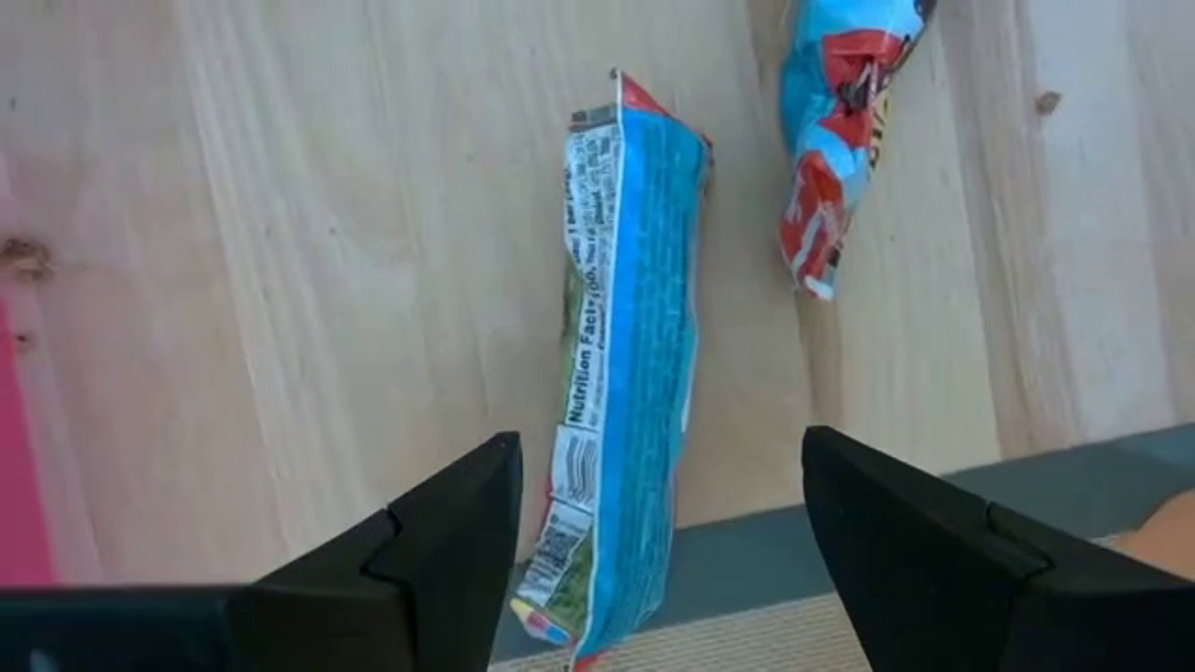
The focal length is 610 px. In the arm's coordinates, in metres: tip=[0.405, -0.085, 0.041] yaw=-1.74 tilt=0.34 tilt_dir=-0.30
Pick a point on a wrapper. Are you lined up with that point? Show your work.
Wrapper: pixel (622, 374)
Spot straight below the gripper: (644, 428)
Offset right in the image ≈ -0.005 m
Offset up in the image ≈ 0.012 m
Image right, in the arm's axes = (cos(yaw), sin(yaw)) = (cos(-1.74), sin(-1.74)) = (-0.168, -0.986)
Image up, in the arm's axes = (-sin(yaw), cos(yaw)) = (0.986, -0.168)
Move = offset right × image right + offset up × image up = -0.005 × (-0.168, -0.986) + 0.012 × (0.986, -0.168) = (0.013, 0.003) m
New position = tip + move = (0.405, -0.085) + (0.013, 0.003) = (0.418, -0.082) m
Distance to move = √(0.013² + 0.003²) = 0.013 m
Lined up (within 0.02 m)? 0.013 < 0.02, so yes
